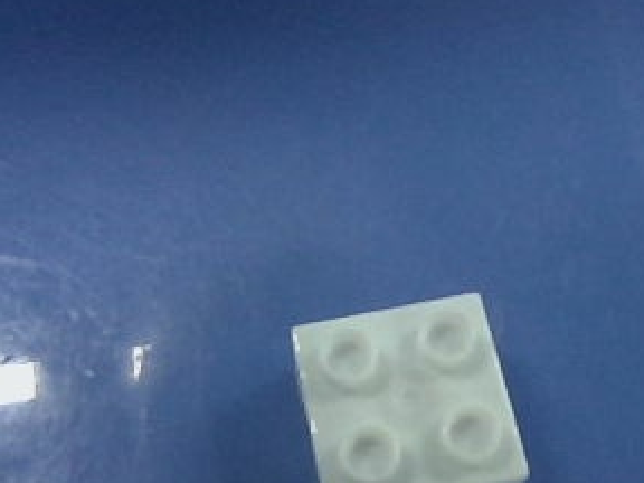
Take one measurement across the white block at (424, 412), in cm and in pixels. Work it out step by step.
Actual size ≈ 3.1 cm
Edge pixels: (313, 433), (506, 397)
Size in the image = √((506 - 313)² + (433 - 397)²) = 196 px
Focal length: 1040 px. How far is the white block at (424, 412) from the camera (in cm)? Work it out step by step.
Distance from the camera = focal length · actual size / size in the image = 1040 · 3.1 / 196 = 16.4 cm
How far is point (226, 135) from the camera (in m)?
0.206
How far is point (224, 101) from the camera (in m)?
0.209
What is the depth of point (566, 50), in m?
0.220
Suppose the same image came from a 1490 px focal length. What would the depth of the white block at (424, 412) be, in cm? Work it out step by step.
Distance from the camera = focal length · actual size / size in the image = 1490 · 3.1 / 196 = 23.6 cm
